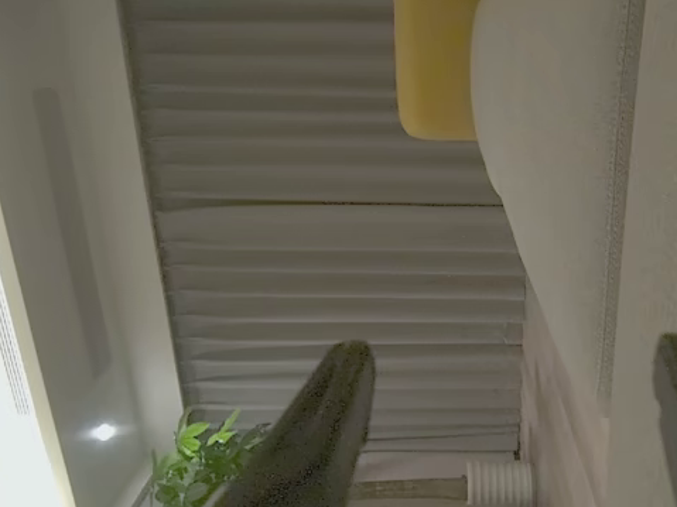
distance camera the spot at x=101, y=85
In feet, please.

13.2 feet.

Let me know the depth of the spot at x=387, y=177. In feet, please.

13.1 feet.

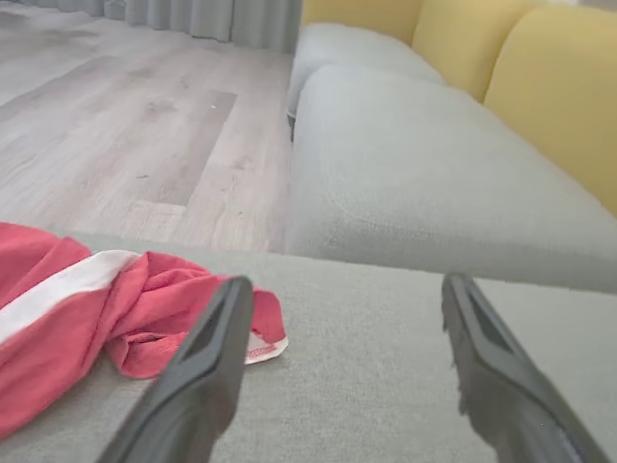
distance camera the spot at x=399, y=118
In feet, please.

3.5 feet.

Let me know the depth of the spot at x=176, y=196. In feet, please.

4.5 feet.

